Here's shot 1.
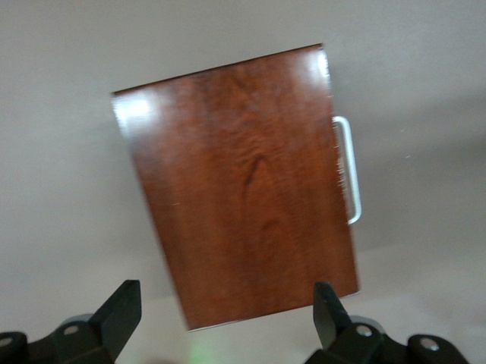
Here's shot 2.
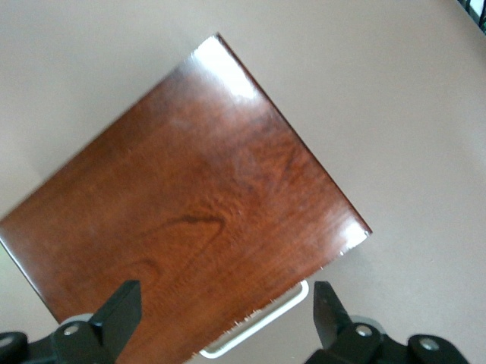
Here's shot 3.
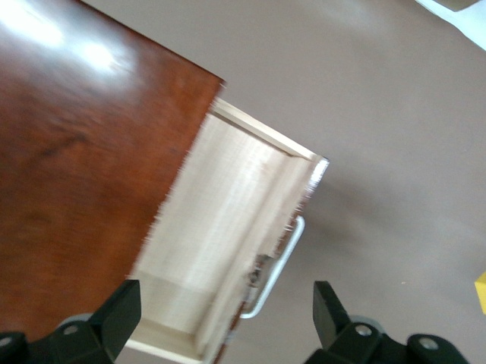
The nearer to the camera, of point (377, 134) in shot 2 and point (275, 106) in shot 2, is point (275, 106) in shot 2.
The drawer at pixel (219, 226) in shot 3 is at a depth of 42 cm.
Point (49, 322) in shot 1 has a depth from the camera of 66 cm.
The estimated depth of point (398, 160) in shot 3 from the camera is 58 cm.
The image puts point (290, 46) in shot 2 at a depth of 50 cm.
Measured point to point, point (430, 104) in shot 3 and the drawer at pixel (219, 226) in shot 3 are 48 cm apart.
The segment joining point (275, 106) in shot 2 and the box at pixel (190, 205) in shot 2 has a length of 14 cm.
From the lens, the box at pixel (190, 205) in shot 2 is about 31 cm away.
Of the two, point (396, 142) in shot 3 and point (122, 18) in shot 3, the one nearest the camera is point (122, 18) in shot 3.
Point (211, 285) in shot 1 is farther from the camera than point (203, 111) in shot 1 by 6 cm.
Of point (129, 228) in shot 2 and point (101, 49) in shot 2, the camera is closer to point (129, 228) in shot 2.
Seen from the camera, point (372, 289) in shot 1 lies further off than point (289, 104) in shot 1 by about 31 cm.
